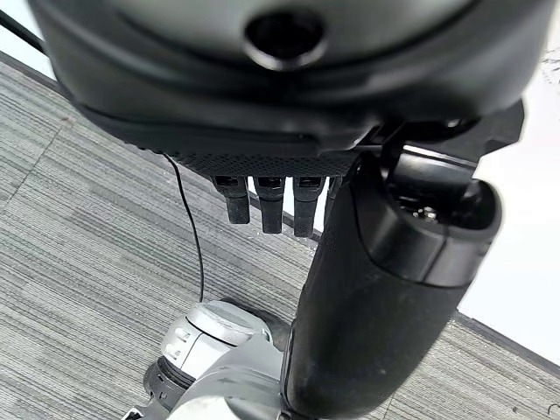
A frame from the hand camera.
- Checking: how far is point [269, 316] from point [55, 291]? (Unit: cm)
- 40.9cm or so.
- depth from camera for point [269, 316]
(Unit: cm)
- Around 53.5cm.
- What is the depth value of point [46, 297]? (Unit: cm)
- Point [46, 297] sits about 50.0cm away.
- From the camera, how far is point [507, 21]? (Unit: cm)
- Depth: 3.9cm.
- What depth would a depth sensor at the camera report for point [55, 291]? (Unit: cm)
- Roughly 50.4cm from the viewpoint.
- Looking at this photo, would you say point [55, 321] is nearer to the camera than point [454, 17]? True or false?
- False
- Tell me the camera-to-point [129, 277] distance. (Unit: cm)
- Approximately 52.2cm.
